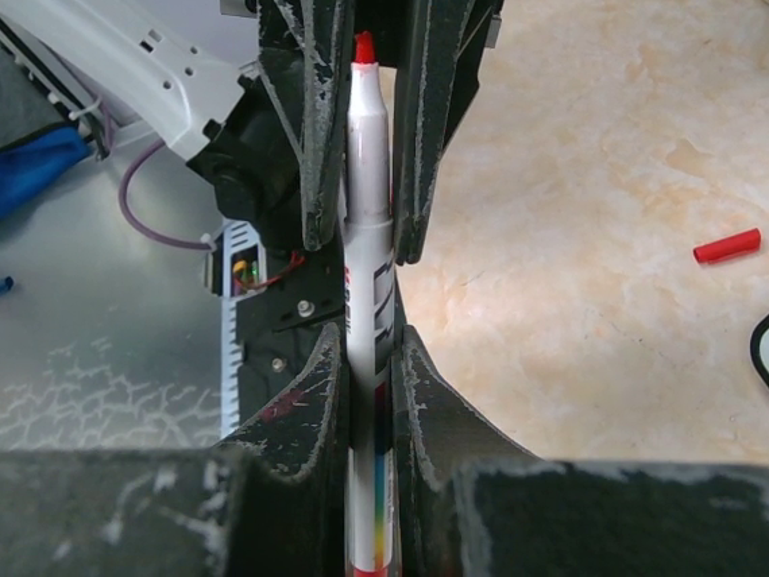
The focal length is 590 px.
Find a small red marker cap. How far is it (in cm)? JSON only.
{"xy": [737, 246], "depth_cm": 38.5}
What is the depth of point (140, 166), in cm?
68.7
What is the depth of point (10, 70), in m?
0.748
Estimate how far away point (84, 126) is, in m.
0.737
